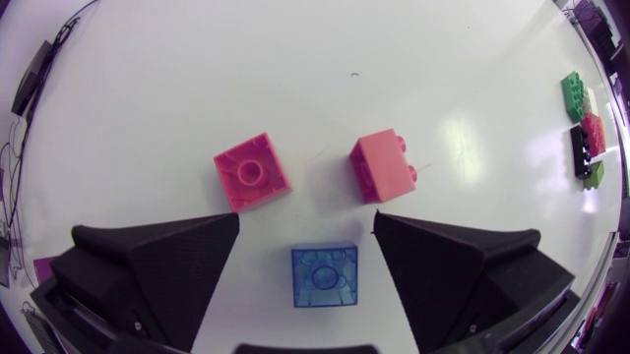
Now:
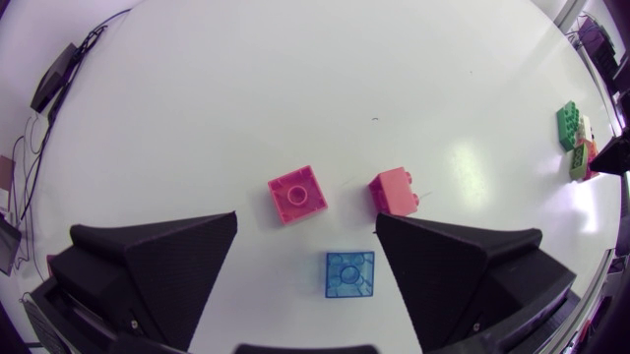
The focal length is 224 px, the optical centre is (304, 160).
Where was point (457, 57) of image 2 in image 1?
[449, 15]
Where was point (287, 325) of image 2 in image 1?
[255, 335]
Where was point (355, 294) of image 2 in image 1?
[334, 302]
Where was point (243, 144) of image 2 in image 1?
[194, 114]
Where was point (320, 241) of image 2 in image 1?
[282, 232]
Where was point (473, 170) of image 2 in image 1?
[478, 139]
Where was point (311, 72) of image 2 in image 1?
[276, 28]
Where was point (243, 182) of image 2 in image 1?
[192, 160]
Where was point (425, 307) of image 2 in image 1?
on the gripper
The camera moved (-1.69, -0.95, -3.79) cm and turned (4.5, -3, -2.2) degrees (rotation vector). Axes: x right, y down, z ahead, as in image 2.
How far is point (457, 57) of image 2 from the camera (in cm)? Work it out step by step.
In image 1: (449, 15)
Lens distortion: too large to triangulate
Estimated depth ≈ 20.2 cm
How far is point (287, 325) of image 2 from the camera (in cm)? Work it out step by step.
In image 1: (255, 335)
Lens distortion: too large to triangulate
Estimated depth ≈ 13.7 cm
